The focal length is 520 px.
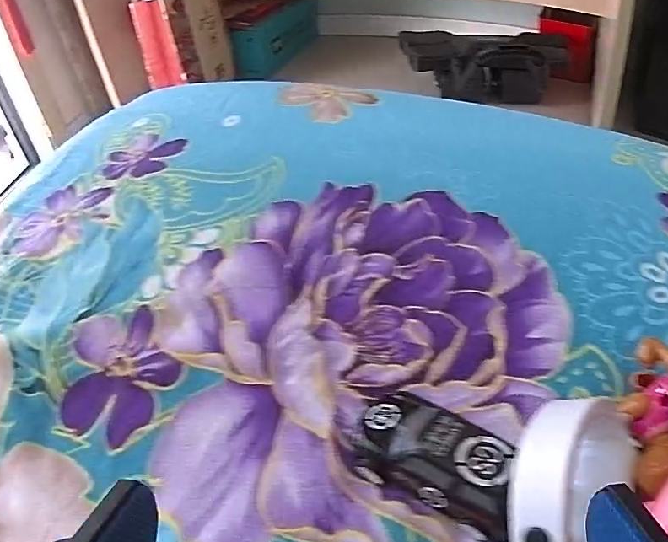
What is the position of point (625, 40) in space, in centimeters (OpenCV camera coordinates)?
(47.6, -40.5, 71.1)

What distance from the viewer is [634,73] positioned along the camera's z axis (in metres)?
1.058

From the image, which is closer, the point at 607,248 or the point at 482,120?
the point at 607,248

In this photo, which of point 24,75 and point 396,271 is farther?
point 24,75

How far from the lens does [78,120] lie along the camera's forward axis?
133.5cm

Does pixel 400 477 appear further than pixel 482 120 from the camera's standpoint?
No

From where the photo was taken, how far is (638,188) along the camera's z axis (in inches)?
10.37

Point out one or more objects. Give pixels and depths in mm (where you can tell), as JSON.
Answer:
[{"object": "white ring", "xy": [562, 481]}, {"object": "black toy car", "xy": [427, 464], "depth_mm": 159}]

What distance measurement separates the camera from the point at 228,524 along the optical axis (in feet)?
0.569

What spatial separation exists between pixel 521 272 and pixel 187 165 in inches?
9.09

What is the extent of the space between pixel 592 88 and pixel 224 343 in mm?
1176

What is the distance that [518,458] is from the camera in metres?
0.142

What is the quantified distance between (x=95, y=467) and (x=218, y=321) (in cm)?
8.9

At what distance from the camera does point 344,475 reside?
0.600ft

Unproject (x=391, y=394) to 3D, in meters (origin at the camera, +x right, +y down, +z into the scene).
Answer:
(0.022, 0.047, 0.192)

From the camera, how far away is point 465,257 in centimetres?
25.0

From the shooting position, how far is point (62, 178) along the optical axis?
1.195 feet

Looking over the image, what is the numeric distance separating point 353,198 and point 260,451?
154 millimetres
